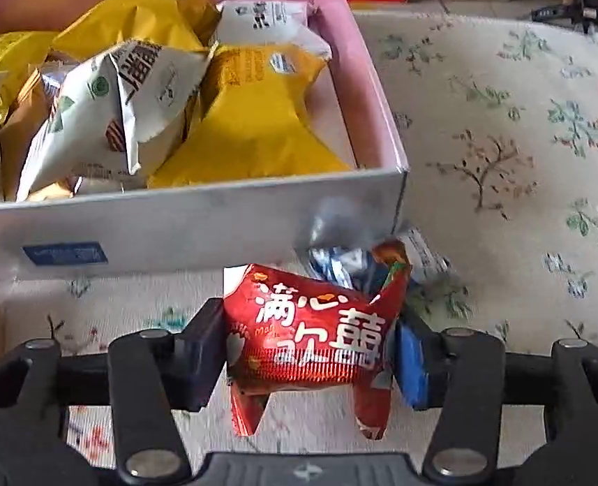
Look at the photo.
Query: Farther one, point (x=208, y=410) or point (x=462, y=143)?
Result: point (x=462, y=143)
Query: Farther one, point (x=237, y=167) or point (x=390, y=470)?
Result: point (x=237, y=167)
Query: Farther one, point (x=191, y=114) or point (x=296, y=282)?
Result: point (x=191, y=114)
Query: Distance of point (x=250, y=398) from the lens? Roughly is fine.
Result: approx. 5 in
Query: Say how far point (x=208, y=410) is from point (x=191, y=114). Roughly is fine.
Result: approx. 4 in
Query: I want to know how far point (x=390, y=470) is from point (x=462, y=143). Roughly is fine.
Result: approx. 8 in
